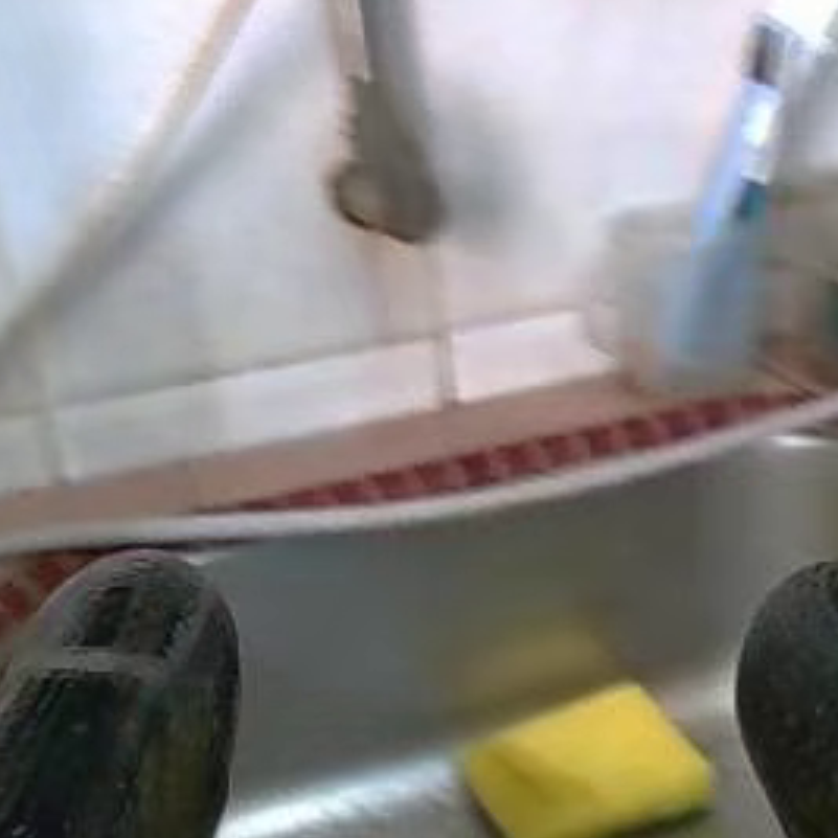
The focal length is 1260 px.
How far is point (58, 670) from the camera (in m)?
0.079
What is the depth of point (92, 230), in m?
0.536
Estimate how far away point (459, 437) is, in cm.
58.1
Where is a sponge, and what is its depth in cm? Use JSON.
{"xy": [582, 773], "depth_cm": 54.9}
